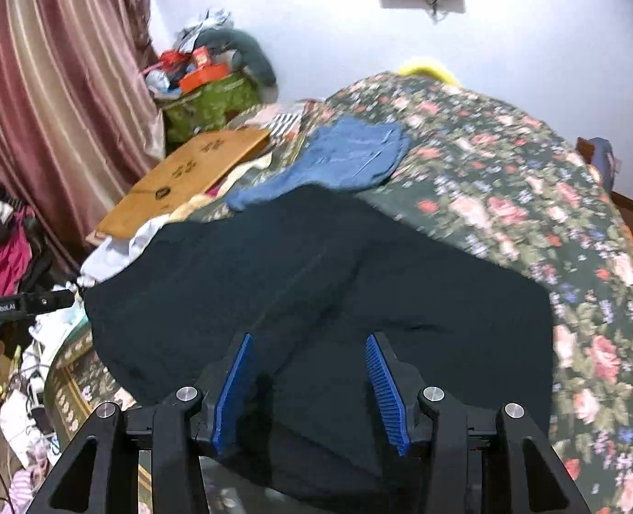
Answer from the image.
(1) Guess how far the dark green flowered cover located at <522, 206> is from the lens. Use cm.
Solution: About 31.6 cm.
(2) Say whether the point at <427, 183> sits closer to the lens than the black cloth pants located at <316, 288> does. Reply YES or NO.
Solution: NO
(3) Find the real distance, not the image one, between the dark green flowered cover located at <522, 206> and the black cloth pants located at <316, 288>. Use cm.
Solution: The distance is about 33.0 cm.
